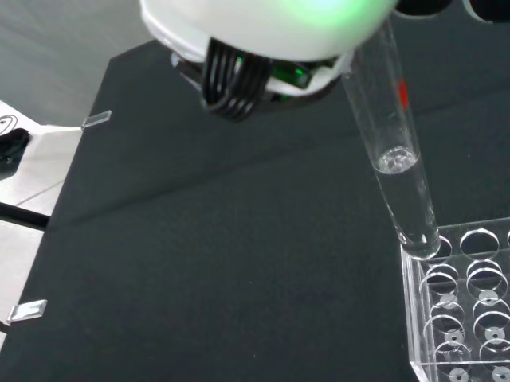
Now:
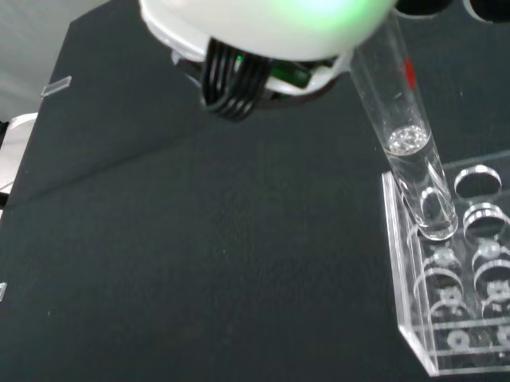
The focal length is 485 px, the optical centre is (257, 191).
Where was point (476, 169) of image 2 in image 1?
[478, 230]
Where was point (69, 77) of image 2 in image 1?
[109, 111]
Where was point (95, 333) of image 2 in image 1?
[130, 352]
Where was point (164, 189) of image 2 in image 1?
[196, 223]
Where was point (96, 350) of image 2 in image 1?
[130, 367]
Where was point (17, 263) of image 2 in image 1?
[56, 283]
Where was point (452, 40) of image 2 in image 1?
[462, 108]
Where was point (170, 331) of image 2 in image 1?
[199, 354]
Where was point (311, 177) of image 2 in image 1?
[332, 222]
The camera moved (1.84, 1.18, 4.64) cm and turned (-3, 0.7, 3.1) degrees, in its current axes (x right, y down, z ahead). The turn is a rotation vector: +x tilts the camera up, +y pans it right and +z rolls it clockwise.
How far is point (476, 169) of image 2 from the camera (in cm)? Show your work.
In image 1: (478, 230)
Lens distortion: small
Corrected for the turn = (478, 230) rotated by (3, -0.7, -3.1) degrees = (471, 193)
Parallax in y = 193 − 169 = 24 px
Pixels from centre = 193 − 191 = 2 px
Depth = (focal length × move down − pixels from centre × move ahead) ÷ parallax = (485 × 1.18 − 2 × 4.64) ÷ 24 = (572.3 − 9.28) ÷ 24 = 563.02 ÷ 24 = 23.5 cm
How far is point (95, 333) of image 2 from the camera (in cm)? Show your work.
In image 1: (130, 352)
Lens distortion: small
Corrected for the turn = (130, 352) rotated by (3, -0.7, -3.1) degrees = (134, 331)
Parallax in x = 134 − 95 = 39 px
Pixels from centre = 134 − 257 = -123 px
Depth = (focal length × move right − pixels from centre × move ahead) ÷ parallax = (485 × 1.84 − (-123) × 4.64) ÷ 39 = (892.4 − (-570.72)) ÷ 39 = 1463.12 ÷ 39 = 37.5 cm
